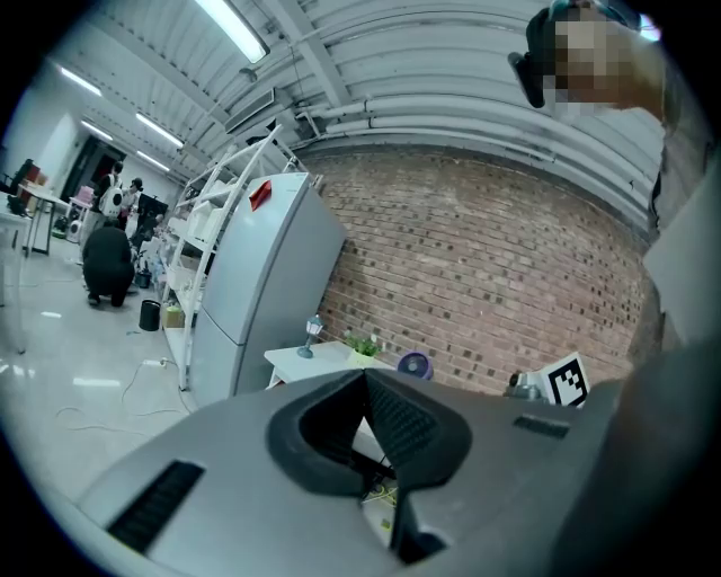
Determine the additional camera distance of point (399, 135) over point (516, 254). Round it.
Close to 45 centimetres.
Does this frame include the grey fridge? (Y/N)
Y
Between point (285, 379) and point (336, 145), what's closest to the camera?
Point (285, 379), I think.
